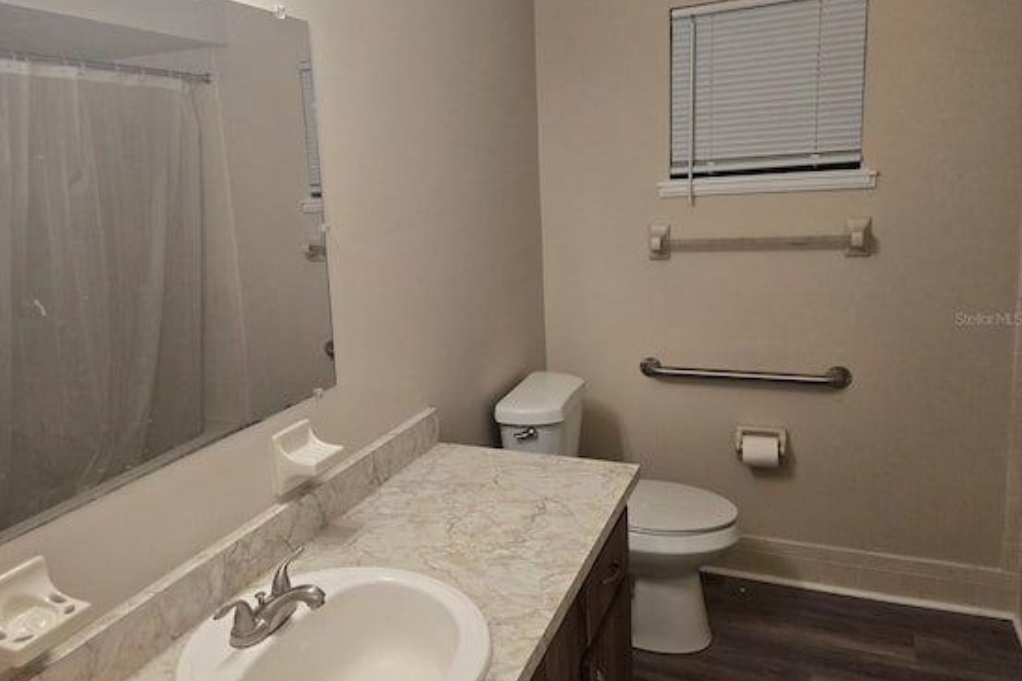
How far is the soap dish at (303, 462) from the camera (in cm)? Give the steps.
Opposite edges: (275, 484), (344, 448)
Actual size ≈ 14.9 cm
Size in pixels = √((344 − 275)² + (484 − 448)²) = 78 px
Focal length ≈ 760 px
Depth = focal length × actual size ÷ size in pixels = 760 × 14.9 ÷ 78 = 145.2 cm
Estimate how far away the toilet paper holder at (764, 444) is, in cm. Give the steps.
Opposite edges: (735, 446), (788, 446)
Actual size ≈ 18.6 cm
Size in pixels = 788 − 735 = 53 px
Depth = focal length × actual size ÷ size in pixels = 760 × 18.6 ÷ 53 = 266.7 cm
